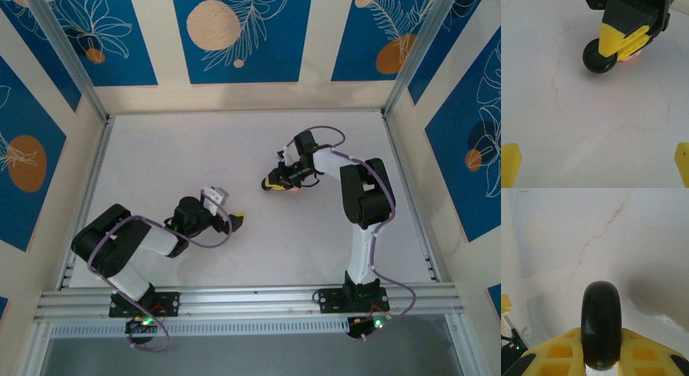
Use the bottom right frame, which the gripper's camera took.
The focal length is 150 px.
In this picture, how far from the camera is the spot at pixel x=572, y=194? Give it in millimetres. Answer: I'd say 131 millimetres.
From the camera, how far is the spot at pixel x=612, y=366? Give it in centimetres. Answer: That's 7.6 centimetres.
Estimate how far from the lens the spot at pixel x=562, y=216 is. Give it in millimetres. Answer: The depth is 151 millimetres.
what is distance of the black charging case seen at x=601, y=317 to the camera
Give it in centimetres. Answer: Around 7.0 centimetres.
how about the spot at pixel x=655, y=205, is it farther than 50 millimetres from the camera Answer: yes
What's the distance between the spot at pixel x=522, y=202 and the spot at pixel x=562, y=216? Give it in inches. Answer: Looks like 3.9 inches.
